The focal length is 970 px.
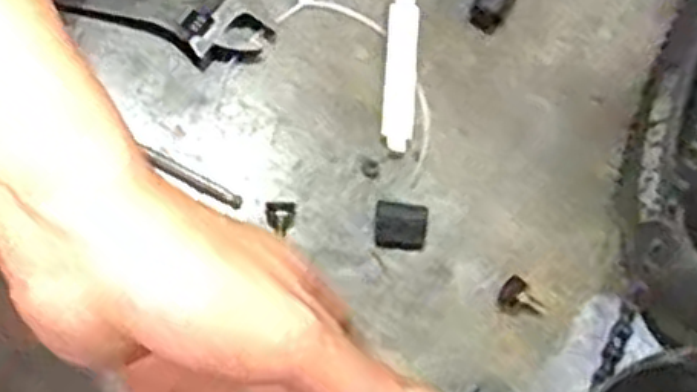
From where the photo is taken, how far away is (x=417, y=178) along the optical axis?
0.692 m

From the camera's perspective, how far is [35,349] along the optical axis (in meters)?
0.628

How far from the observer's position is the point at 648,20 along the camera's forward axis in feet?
2.443

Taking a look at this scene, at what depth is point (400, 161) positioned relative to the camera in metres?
0.689

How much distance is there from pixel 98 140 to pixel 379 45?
44.9 centimetres

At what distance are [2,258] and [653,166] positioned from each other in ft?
1.436

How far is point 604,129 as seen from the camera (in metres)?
0.708

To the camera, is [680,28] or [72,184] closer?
[72,184]

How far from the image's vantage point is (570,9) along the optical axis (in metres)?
0.739

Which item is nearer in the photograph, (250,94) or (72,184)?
(72,184)

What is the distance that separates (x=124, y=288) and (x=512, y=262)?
421mm

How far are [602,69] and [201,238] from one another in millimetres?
496

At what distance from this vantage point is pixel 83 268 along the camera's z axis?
290 mm

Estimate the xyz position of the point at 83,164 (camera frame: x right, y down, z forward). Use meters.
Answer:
(-0.080, -0.009, 0.287)

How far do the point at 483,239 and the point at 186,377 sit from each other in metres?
0.351

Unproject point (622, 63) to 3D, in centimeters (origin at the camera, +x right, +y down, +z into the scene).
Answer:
(19.5, -9.6, 72.5)

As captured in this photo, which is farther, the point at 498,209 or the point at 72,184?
the point at 498,209

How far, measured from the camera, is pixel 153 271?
0.290m

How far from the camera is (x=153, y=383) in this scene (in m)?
0.363

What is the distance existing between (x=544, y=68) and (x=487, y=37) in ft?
0.151

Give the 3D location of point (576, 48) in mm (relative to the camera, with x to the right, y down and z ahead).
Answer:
(165, -109, 731)
